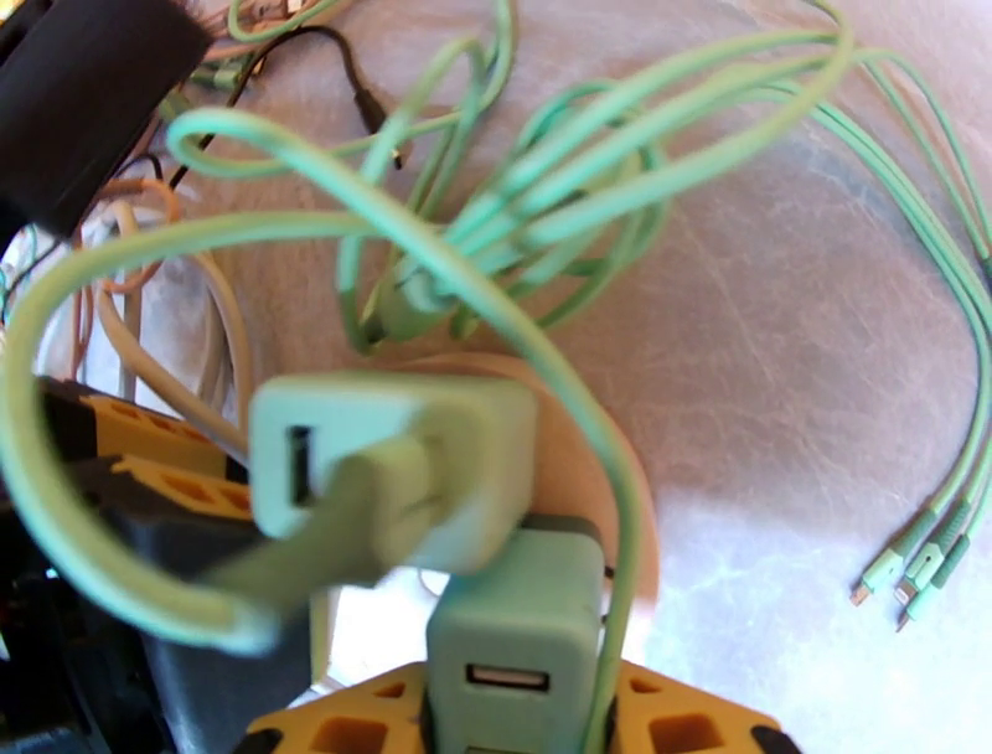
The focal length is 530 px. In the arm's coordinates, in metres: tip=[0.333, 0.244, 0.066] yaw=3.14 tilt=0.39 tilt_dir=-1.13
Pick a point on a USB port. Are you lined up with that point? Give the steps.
USB port: pixel (476, 674)
Spot straight below the gripper: (524, 663)
Offset right in the picture: about -0.004 m
Offset up in the picture: about 0.013 m, ignoring height (the point only appears below the landing spot because of the viewpoint)
Picture right, in the arm's axes = (cos(yaw), sin(yaw)) = (cos(3.14), sin(3.14)) = (-1.000, 0.002)
Picture up, in the arm's axes = (-sin(yaw), cos(yaw)) = (-0.002, -1.000)
Move = offset right * picture right + offset up * picture up = -0.004 * (-1.000, 0.002) + 0.013 * (-0.002, -1.000) = (0.004, -0.013) m
Target = tip + move = (0.333, 0.244) + (0.004, -0.013) = (0.337, 0.231) m
Distance to move = sqrt(0.004^2 + (-0.013)^2) = 0.014 m
Lined up (within 0.02 m)? 0.014 < 0.02, so yes
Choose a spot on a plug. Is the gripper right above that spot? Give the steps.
Plug: pixel (473, 425)
Spot straight below the gripper: (524, 663)
Offset right in the picture: about -0.005 m
Offset up in the picture: about 0.048 m
Picture right, in the arm's axes = (cos(yaw), sin(yaw)) = (cos(3.14), sin(3.14)) = (-1.000, 0.002)
Picture up, in the arm's axes = (-sin(yaw), cos(yaw)) = (-0.002, -1.000)
Move = offset right * picture right + offset up * picture up = -0.005 * (-1.000, 0.002) + 0.048 * (-0.002, -1.000) = (0.005, -0.048) m
Target = tip + move = (0.333, 0.244) + (0.005, -0.048) = (0.338, 0.196) m
Distance to move = sqrt(0.005^2 + (-0.048)^2) = 0.048 m
Lined up (within 0.02 m)? 0.048 >= 0.02, so no
